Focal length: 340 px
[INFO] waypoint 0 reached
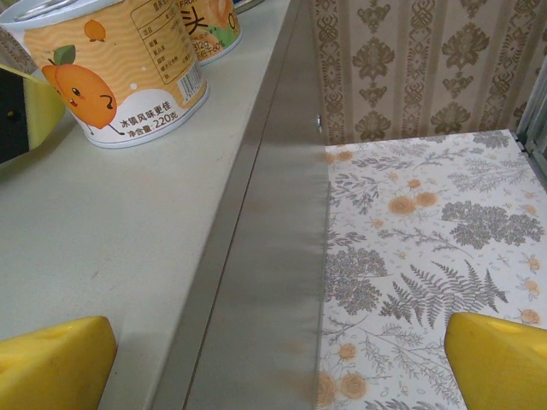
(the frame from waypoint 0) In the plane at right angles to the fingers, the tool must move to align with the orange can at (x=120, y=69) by 7 cm to the left and 6 cm up.
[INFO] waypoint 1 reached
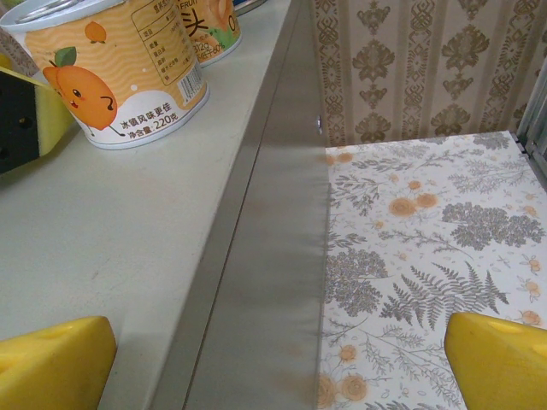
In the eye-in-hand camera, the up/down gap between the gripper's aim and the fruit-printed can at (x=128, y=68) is 6 cm up.
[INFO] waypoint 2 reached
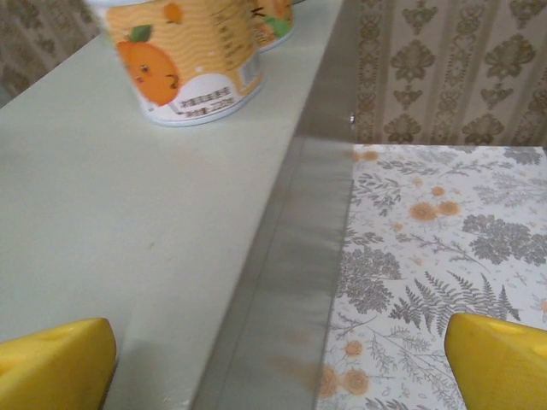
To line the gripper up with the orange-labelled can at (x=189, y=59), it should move 4 cm to the left and 7 cm up.
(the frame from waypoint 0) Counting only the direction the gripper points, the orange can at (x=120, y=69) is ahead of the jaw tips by 8 cm.
